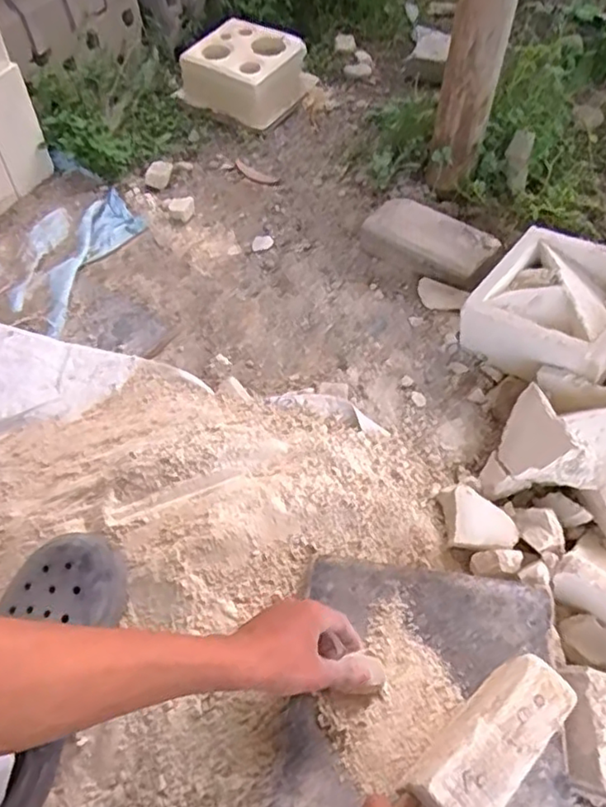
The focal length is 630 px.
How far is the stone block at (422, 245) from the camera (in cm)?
103.7
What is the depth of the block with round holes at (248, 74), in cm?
139.9
